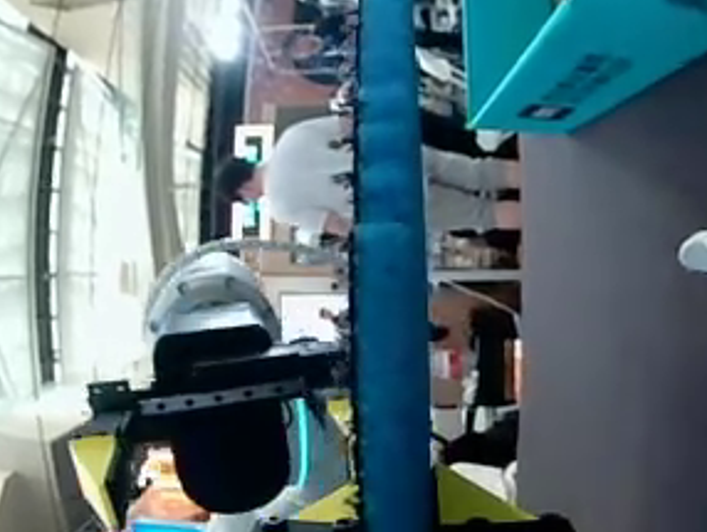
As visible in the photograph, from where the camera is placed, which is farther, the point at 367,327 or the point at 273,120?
the point at 273,120

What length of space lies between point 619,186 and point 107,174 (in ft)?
21.97

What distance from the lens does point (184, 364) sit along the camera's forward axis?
0.26 m

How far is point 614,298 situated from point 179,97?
6.85m

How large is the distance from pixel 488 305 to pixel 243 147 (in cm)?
473.7

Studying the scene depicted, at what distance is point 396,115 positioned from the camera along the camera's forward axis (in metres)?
0.08

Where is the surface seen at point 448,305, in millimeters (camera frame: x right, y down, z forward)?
(507, 211, 2743)

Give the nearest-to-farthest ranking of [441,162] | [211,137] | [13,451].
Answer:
1. [441,162]
2. [13,451]
3. [211,137]

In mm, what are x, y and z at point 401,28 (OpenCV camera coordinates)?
(7, -39, 79)

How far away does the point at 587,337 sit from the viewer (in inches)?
23.80

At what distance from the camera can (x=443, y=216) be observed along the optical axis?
90.00 inches

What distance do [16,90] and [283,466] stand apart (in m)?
6.73

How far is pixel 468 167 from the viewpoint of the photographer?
2285 millimetres

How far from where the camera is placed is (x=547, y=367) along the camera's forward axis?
748 mm

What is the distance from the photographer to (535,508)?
2.547 feet

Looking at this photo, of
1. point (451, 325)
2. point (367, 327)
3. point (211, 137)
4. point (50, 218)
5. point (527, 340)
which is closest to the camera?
point (367, 327)

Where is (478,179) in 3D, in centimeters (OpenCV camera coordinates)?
(56.2, -39.6, 229.5)

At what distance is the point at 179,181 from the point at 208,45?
186.6 centimetres

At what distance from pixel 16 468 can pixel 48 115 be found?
13.770ft

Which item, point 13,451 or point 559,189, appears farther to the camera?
point 13,451

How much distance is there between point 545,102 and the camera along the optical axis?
52.0cm

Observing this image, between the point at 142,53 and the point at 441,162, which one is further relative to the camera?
the point at 142,53

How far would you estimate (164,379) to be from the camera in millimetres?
251
